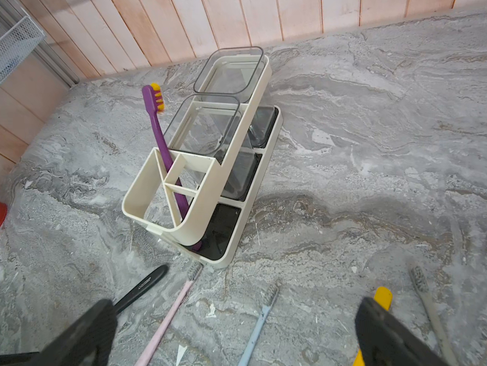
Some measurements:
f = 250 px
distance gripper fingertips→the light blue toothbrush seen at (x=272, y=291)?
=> 17.9 cm
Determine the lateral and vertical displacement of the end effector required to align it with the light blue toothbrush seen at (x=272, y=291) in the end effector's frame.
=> Right 3.5 cm, down 13.1 cm
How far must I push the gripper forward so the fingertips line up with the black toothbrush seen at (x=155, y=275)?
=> 17.0 cm
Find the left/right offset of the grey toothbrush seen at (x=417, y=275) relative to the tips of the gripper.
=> Right 16.0 cm
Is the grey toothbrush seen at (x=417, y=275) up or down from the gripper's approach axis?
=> Down
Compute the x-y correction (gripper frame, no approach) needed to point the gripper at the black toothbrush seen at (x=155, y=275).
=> Left 10.7 cm, down 16.9 cm
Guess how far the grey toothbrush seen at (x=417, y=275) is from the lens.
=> 22.4 cm
